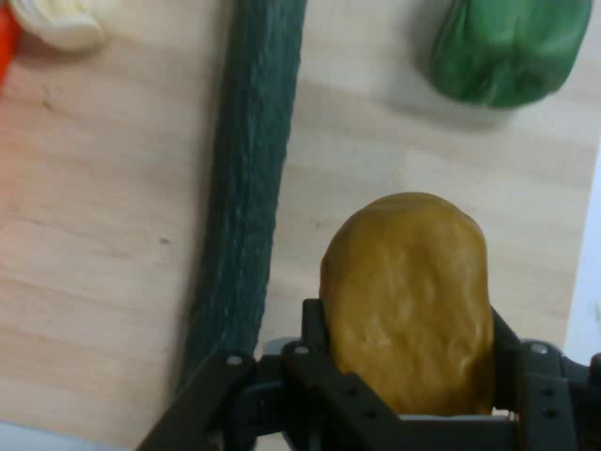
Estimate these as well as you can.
Q: Say the depth of pixel [458, 270]. I need it in inches.
A: 5.7
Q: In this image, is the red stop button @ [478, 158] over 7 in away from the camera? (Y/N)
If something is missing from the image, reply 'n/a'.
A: n/a
Q: So how far away from us is pixel [429, 306] in this picture (inches)?
A: 5.7
Q: does the yellow-brown potato @ [408, 302] sit closer to the lens than pixel [255, 49] does
(Y/N)
If something is missing from the image, reply 'n/a'.
A: Y
